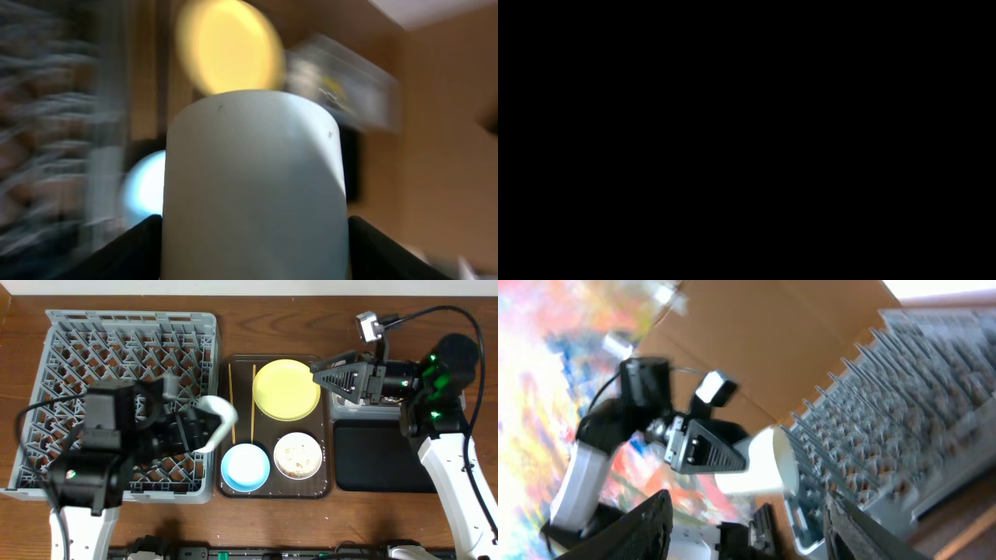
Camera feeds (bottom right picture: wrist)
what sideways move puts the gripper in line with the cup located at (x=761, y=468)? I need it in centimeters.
right: 1.8

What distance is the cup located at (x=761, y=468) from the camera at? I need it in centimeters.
27.4

